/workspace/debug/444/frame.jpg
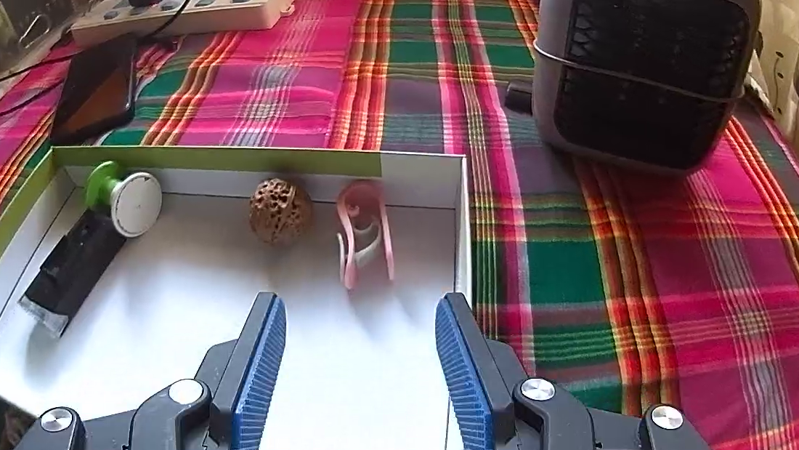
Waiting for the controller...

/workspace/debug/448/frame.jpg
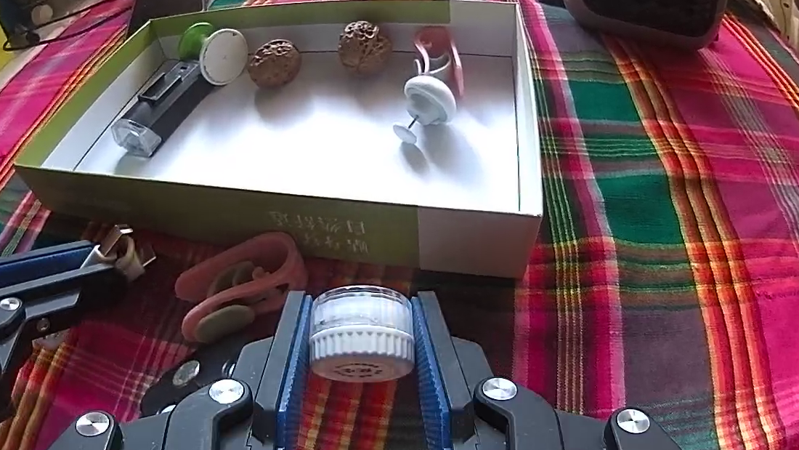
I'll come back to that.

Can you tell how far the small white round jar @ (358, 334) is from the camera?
4.0 inches.

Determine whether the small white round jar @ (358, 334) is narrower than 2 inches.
Yes.

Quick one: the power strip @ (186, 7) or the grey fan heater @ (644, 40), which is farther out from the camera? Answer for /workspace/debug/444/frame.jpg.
The power strip.

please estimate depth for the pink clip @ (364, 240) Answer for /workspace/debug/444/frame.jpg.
7.6 inches.

